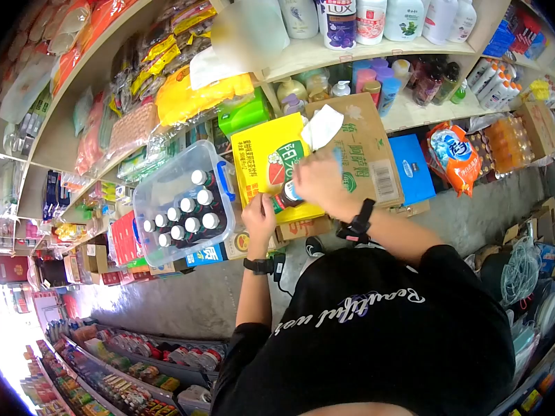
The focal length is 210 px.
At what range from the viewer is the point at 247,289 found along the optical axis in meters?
0.46

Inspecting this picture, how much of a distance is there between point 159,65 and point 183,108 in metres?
0.17

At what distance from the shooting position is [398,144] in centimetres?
86.0

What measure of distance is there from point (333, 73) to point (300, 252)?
109.1cm

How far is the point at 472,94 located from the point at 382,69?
0.62 meters

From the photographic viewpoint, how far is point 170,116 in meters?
0.50

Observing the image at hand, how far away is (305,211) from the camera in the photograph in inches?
20.18

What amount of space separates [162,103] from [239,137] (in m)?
0.27

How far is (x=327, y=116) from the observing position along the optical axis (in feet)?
1.66

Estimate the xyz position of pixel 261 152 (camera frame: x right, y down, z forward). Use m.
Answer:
(-0.041, -0.144, 0.539)

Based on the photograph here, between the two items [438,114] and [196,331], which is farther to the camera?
[196,331]

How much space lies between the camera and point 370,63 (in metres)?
0.56

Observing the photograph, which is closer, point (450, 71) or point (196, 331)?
point (450, 71)

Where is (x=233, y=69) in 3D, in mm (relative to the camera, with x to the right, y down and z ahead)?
(-117, -362, 465)

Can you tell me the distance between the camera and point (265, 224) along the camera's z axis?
465 mm

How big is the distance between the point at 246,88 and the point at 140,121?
0.38m

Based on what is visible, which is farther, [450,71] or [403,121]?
[403,121]

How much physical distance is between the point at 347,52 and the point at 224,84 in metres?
0.34

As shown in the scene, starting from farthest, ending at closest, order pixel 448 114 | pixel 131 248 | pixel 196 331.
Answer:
1. pixel 196 331
2. pixel 131 248
3. pixel 448 114

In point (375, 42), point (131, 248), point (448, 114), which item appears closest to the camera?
point (375, 42)

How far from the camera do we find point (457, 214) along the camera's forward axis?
3.684ft

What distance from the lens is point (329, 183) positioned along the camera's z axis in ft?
1.30

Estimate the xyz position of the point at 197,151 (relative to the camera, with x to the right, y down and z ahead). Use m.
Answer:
(-0.289, -0.202, 0.707)
